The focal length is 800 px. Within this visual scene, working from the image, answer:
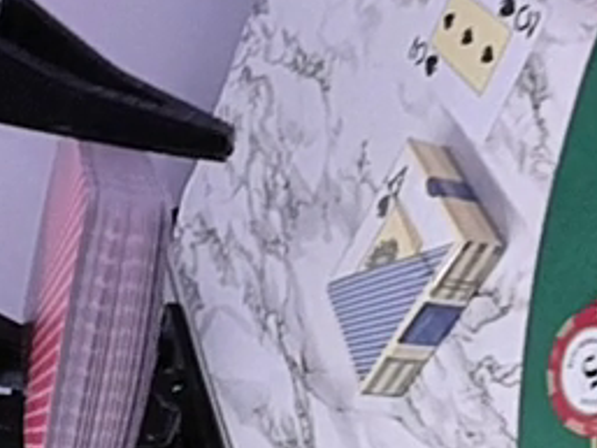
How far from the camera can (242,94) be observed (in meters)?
0.589

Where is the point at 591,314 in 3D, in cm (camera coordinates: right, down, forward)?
(8.9, 2.9, 23.3)

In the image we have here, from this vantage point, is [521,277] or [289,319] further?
[289,319]

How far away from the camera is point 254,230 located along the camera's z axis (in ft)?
1.734

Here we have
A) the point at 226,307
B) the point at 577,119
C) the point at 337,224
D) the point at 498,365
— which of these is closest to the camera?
the point at 577,119

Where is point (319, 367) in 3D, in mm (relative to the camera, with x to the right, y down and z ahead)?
(10, 75, 416)

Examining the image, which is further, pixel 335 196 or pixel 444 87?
pixel 335 196

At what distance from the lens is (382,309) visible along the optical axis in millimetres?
330

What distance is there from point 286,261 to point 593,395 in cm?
26.5

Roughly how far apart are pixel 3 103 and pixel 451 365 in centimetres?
22.4

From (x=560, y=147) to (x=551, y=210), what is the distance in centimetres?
2.2

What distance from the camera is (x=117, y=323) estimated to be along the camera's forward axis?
0.397 feet

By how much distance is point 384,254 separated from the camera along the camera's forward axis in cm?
33.3

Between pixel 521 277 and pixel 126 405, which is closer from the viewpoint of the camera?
pixel 126 405

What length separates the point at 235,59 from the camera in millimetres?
617

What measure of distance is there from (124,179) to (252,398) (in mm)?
380

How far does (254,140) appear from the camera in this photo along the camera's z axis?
21.87 inches

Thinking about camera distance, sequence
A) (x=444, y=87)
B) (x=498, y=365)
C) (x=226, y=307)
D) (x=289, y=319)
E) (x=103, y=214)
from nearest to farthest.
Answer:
(x=103, y=214), (x=498, y=365), (x=444, y=87), (x=289, y=319), (x=226, y=307)

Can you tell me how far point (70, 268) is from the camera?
12.1 cm

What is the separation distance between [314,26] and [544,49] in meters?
0.225

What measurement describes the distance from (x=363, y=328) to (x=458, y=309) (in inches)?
1.87

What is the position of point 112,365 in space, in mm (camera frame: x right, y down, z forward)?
(-29, 22, 123)

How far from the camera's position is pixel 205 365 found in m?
0.573
